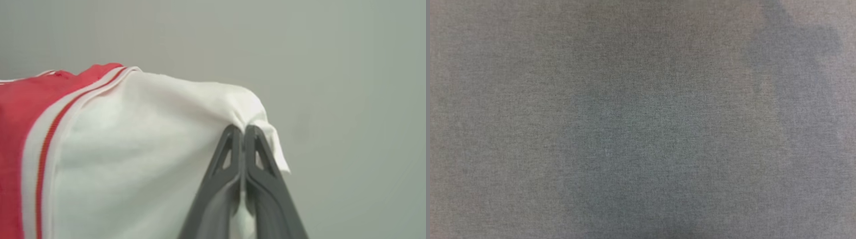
A straight line from the surface at (313,44) to the surface at (378,80) would be 83 mm long.
The surface at (79,25) sits 308 mm from the camera.
In camera coordinates, the surface at (284,101) has a depth of 292 mm.
In this image, the depth of the surface at (317,168) is roughly 304 mm.
The camera is separated from the surface at (371,165) by 302 mm.
The Euclidean distance from the surface at (317,168) to the surface at (79,25) measures 301 mm.
The surface at (313,44) lies at roughly 279 mm from the camera.
